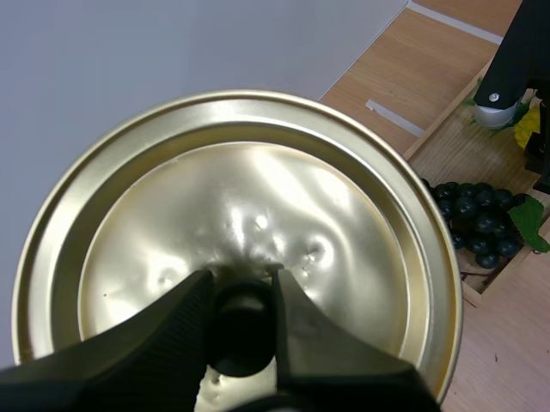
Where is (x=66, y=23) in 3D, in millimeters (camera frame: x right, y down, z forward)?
(-132, -112, 203)

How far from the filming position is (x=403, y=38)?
0.468m

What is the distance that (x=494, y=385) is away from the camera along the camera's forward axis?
1.043ft

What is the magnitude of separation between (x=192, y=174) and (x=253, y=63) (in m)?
0.236

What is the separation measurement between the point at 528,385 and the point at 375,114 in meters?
0.337

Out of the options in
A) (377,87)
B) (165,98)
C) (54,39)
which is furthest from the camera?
(377,87)

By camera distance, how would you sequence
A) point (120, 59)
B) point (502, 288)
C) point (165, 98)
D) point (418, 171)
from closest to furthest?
point (120, 59)
point (165, 98)
point (502, 288)
point (418, 171)

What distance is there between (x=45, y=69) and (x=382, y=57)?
40.8 centimetres

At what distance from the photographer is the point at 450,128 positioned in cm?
40.0

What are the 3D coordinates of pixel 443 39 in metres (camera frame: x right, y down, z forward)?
(0.220, -0.225, 0.450)

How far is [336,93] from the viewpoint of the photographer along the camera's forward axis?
1.542ft

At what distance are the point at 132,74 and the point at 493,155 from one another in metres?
0.379

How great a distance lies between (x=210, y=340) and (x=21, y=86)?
8.12 inches

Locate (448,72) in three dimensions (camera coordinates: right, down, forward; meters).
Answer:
(0.218, -0.174, 0.433)

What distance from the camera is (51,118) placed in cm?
23.1

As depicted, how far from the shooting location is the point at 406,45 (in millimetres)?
463

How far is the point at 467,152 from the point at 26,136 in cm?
42.3

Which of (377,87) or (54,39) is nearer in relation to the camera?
(54,39)

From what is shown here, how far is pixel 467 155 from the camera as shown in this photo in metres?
0.385

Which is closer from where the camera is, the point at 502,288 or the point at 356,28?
the point at 502,288

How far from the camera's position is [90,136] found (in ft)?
0.858

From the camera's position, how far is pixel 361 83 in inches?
18.25

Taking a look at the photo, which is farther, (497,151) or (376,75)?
(376,75)
